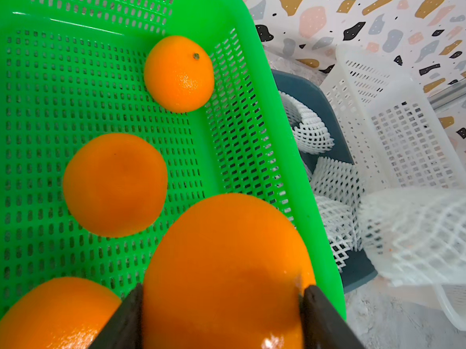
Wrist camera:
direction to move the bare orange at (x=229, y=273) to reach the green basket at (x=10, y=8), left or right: left
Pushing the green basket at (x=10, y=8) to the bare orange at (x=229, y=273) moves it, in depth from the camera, closer
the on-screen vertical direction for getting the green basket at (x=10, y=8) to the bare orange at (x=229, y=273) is down
